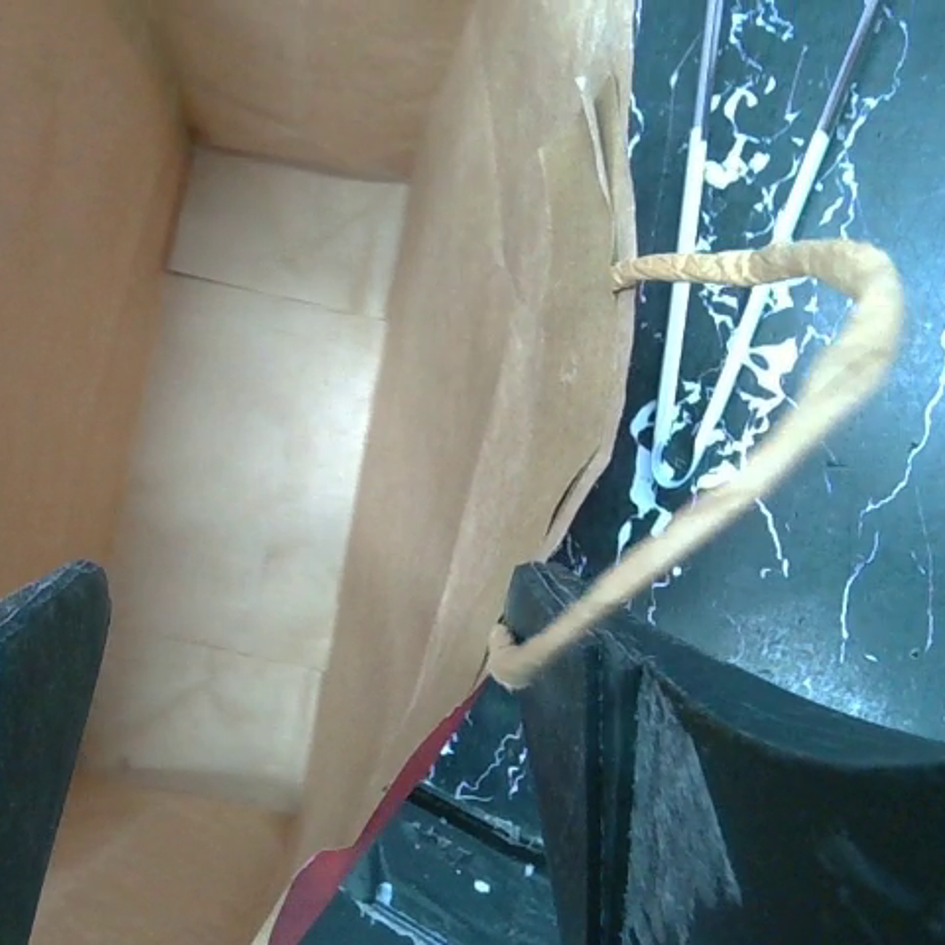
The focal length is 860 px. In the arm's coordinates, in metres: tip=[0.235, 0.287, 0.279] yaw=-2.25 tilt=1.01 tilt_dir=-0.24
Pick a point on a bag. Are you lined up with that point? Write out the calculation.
Bag: pixel (266, 473)
Going straight down, the gripper lands at: (670, 517)
Gap right in the picture ≈ -0.156 m
Gap up in the picture ≈ 0.020 m
Picture right, in the arm's axes = (cos(yaw), sin(yaw)) = (cos(-2.25), sin(-2.25)) = (-0.628, -0.778)
Picture up, in the arm's axes = (-sin(yaw), cos(yaw)) = (0.778, -0.628)
Move = gap right × picture right + gap up × picture up = -0.156 × (-0.628, -0.778) + 0.020 × (0.778, -0.628) = (0.114, 0.109) m
Goal = tip + move = (0.235, 0.287) + (0.114, 0.109) = (0.349, 0.396) m
Length of the move = √(0.114² + 0.109²) = 0.158 m
Lined up (within 0.02 m)? 0.158 ≥ 0.02, so no
